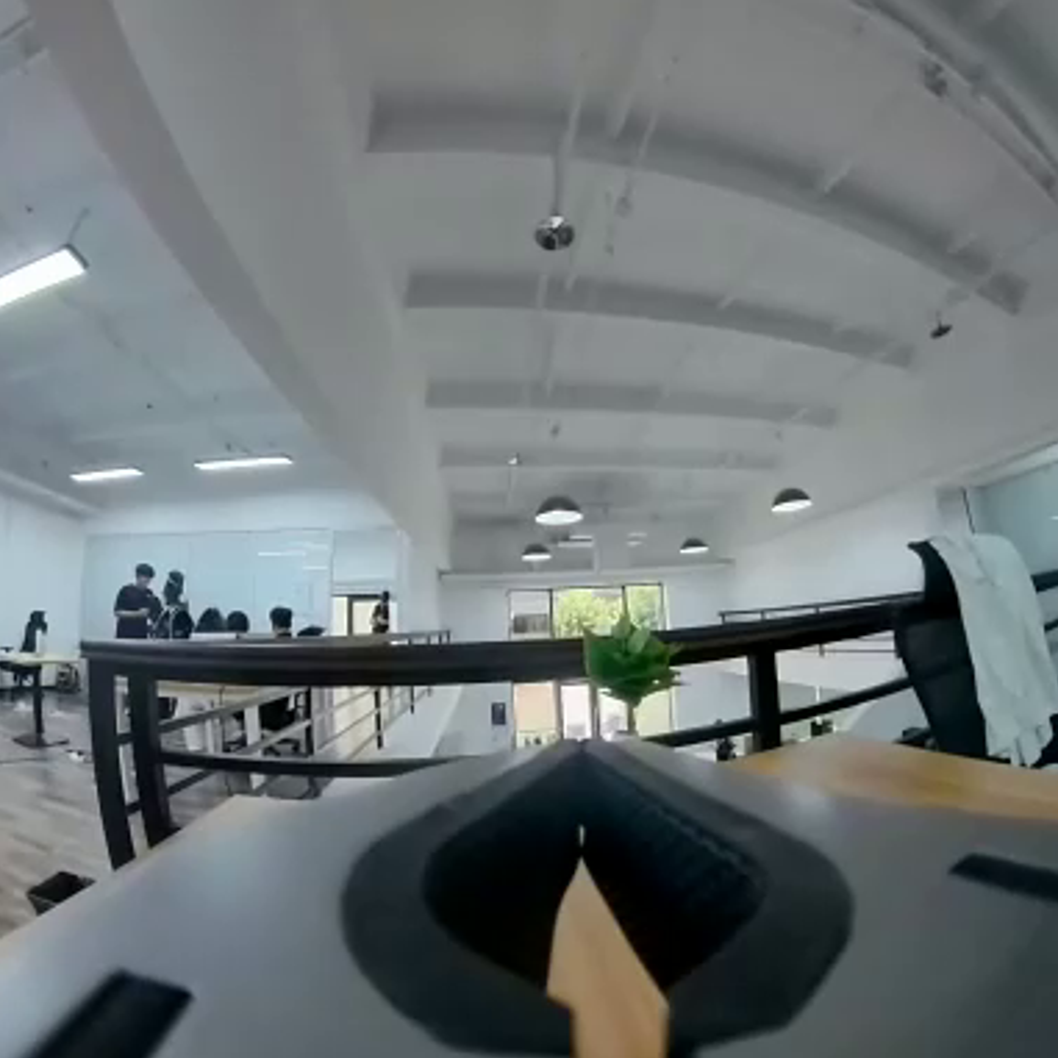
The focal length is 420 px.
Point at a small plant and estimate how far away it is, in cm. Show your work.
Position in the image: (628, 651)
Endpoints: (591, 634), (662, 687)
Apparent size = √((662 − 591)² + (687 − 634)²) = 89 px
Physical size ≈ 12.0 cm
Distance from the camera = focal length × physical size / apparent size = 420 × 12.0 / 89 = 56.6 cm
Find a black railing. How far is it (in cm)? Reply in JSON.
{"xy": [237, 651], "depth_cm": 71.6}
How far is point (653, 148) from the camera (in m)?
1.90
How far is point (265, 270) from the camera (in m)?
1.18
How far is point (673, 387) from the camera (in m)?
4.77
